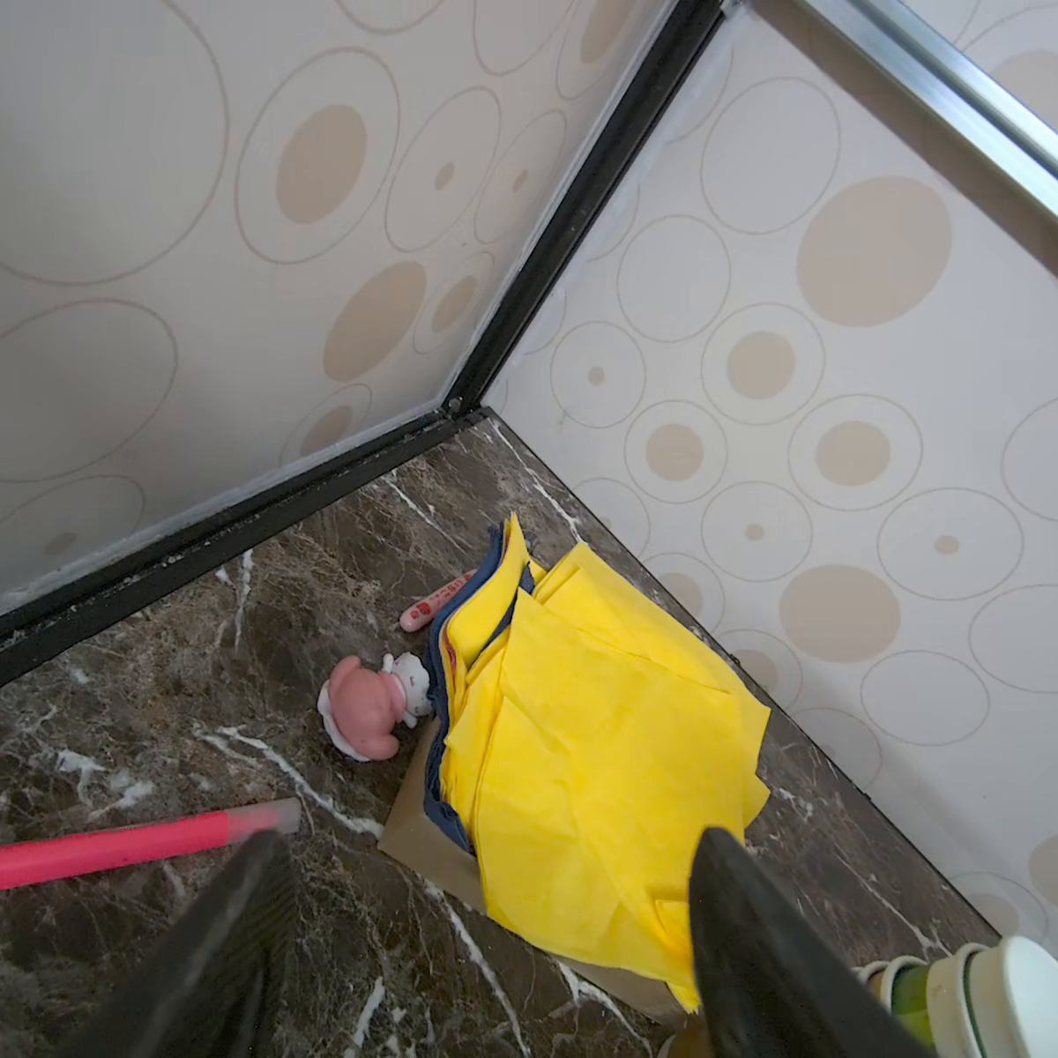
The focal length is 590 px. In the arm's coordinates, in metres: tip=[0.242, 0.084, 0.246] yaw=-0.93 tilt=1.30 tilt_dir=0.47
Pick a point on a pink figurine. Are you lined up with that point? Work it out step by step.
Pink figurine: at (371, 711)
Where the gripper would land if lowered straight down: (178, 1045)
Offset right in the image ≈ 0.051 m
Offset up in the image ≈ 0.138 m
Image right, in the arm's axes = (cos(yaw), sin(yaw)) = (cos(-0.93), sin(-0.93)) = (0.598, -0.802)
Image up, in the arm's axes = (-sin(yaw), cos(yaw)) = (0.802, 0.598)
Move = offset right * image right + offset up * image up = 0.051 * (0.598, -0.802) + 0.138 * (0.802, 0.598) = (0.141, 0.042) m
Goal = tip + move = (0.242, 0.084) + (0.141, 0.042) = (0.383, 0.126) m
Distance to move = sqrt(0.141^2 + 0.042^2) = 0.147 m
Lined up (within 0.02 m)? 0.147 >= 0.02, so no
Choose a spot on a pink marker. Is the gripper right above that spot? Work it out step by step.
Pink marker: at (124, 847)
Where the gripper would land if lowered straight down: (178, 1045)
Offset right in the image ≈ -0.046 m
Offset up in the image ≈ 0.060 m
Image right, in the arm's axes = (cos(yaw), sin(yaw)) = (cos(-0.93), sin(-0.93)) = (0.598, -0.802)
Image up, in the arm's axes = (-sin(yaw), cos(yaw)) = (0.802, 0.598)
Move = offset right * image right + offset up * image up = -0.046 * (0.598, -0.802) + 0.060 * (0.802, 0.598) = (0.021, 0.073) m
Goal = tip + move = (0.242, 0.084) + (0.021, 0.073) = (0.263, 0.157) m
Distance to move = sqrt(0.021^2 + 0.073^2) = 0.076 m
Lined up (within 0.02 m)? 0.076 >= 0.02, so no
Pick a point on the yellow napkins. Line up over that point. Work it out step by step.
Yellow napkins: at (600, 761)
Where the gripper would land if lowered straight down: (178, 1045)
Offset right in the image ≈ 0.198 m
Offset up in the image ≈ 0.137 m
Image right, in the arm's axes = (cos(yaw), sin(yaw)) = (cos(-0.93), sin(-0.93)) = (0.598, -0.802)
Image up, in the arm's axes = (-sin(yaw), cos(yaw)) = (0.802, 0.598)
Move = offset right * image right + offset up * image up = 0.198 * (0.598, -0.802) + 0.137 * (0.802, 0.598) = (0.228, -0.077) m
Goal = tip + move = (0.242, 0.084) + (0.228, -0.077) = (0.470, 0.007) m
Distance to move = sqrt(0.228^2 + (-0.077)^2) = 0.241 m
Lined up before moving (within 0.02 m)? 0.241 >= 0.02, so no
